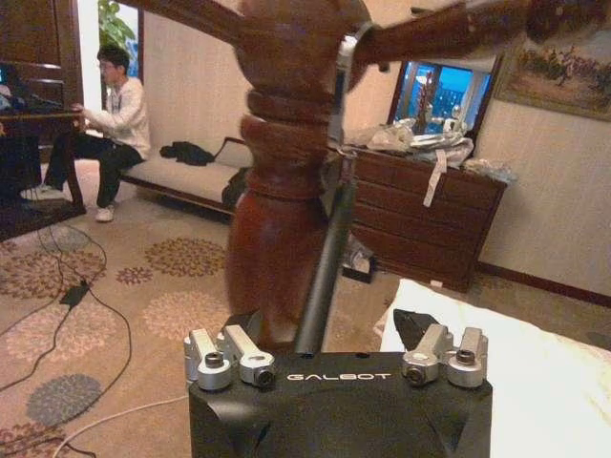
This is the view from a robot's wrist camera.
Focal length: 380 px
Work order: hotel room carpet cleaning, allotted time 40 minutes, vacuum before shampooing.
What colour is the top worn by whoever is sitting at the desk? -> The top is white.
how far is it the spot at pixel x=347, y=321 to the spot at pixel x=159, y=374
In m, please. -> About 1.11 m.
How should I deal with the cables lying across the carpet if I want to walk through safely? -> Gather them gently to one side without yanking them, so nobody trips and nothing gets unplugged.
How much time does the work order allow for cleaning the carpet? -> 40 minutes
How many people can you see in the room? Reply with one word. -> One
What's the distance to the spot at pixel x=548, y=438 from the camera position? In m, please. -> About 0.93 m.
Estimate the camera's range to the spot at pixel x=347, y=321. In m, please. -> About 2.32 m.
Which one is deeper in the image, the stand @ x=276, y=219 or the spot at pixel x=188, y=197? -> The spot at pixel x=188, y=197.
